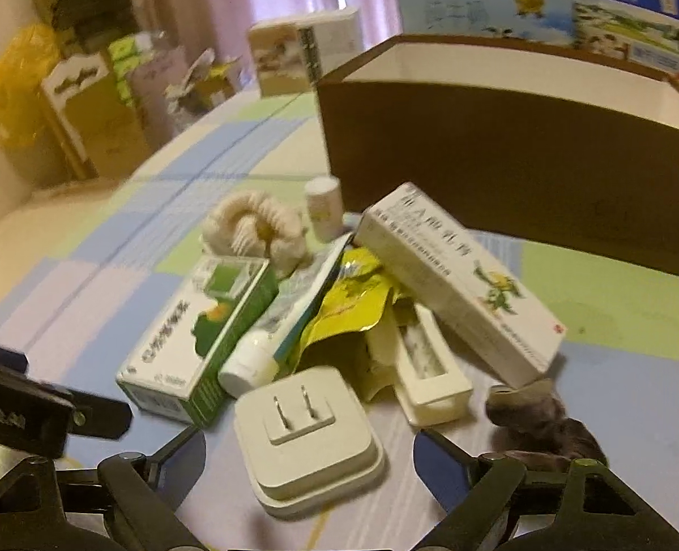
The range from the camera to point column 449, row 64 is 467 mm.
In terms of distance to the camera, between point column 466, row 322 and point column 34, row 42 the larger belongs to point column 34, row 42.
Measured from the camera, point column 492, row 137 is 277 mm away.
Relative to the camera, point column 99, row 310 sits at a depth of 317 mm.
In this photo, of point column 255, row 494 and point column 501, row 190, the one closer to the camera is point column 255, row 494.
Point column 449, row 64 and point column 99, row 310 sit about 468 mm from each other.
